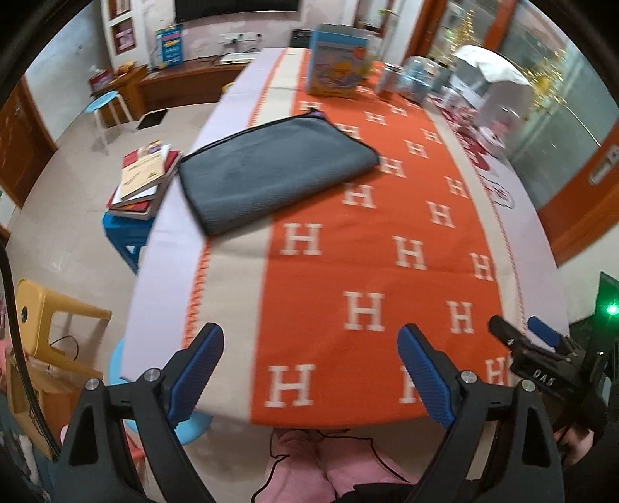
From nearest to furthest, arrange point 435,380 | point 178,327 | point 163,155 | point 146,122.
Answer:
point 435,380
point 178,327
point 163,155
point 146,122

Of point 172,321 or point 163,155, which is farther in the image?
point 163,155

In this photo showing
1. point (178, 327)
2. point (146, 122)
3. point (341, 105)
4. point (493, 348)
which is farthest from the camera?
point (146, 122)

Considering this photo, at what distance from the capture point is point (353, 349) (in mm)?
249

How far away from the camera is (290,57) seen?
2.026ft

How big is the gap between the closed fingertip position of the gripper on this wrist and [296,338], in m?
0.127

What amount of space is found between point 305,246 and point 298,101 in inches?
15.09

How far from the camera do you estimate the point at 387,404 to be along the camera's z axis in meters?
0.225

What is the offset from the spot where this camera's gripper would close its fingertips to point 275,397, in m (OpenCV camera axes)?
(-0.034, 0.105, 0.087)

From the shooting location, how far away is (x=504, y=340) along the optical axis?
148 mm

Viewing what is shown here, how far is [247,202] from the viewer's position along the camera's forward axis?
0.290 m

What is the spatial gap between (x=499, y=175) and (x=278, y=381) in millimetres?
717

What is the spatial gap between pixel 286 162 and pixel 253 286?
0.644 feet

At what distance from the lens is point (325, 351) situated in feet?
0.804

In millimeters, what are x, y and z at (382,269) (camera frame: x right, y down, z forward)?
(96, 10, 296)

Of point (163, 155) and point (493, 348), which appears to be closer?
point (493, 348)

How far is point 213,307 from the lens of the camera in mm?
250

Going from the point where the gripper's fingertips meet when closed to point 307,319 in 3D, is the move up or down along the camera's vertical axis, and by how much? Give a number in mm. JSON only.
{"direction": "down", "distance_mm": 28}

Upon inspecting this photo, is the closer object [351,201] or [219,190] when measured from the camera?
[219,190]

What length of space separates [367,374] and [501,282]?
296 millimetres

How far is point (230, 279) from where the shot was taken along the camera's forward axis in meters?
0.266

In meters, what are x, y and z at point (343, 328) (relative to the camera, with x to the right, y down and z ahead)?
(0.040, 0.074, 0.258)

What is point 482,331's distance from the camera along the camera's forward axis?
0.273 metres

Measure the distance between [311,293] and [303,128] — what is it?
0.303 meters

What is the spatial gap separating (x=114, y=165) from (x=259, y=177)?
1.834m

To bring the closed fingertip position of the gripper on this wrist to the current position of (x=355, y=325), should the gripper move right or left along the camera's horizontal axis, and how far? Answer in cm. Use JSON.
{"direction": "right", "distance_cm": 5.4}

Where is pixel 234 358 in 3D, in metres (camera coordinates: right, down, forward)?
(-0.078, 0.102, 0.230)
